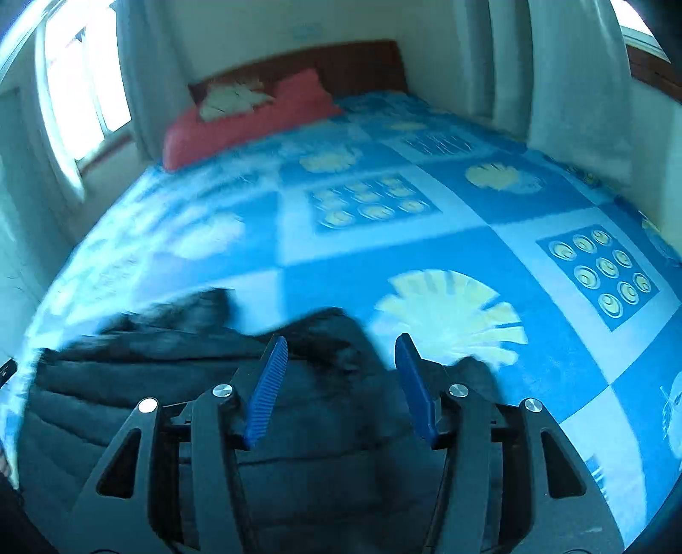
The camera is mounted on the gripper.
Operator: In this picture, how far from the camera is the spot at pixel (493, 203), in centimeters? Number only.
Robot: 30.6
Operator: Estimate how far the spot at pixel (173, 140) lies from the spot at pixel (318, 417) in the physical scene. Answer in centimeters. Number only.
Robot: 125.9
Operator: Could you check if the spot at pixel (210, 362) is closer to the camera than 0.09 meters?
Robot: no
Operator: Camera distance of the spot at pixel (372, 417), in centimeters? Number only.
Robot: 13.8
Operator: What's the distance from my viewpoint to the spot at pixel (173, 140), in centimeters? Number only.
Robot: 88.5
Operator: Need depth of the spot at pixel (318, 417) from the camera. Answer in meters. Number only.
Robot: 0.145
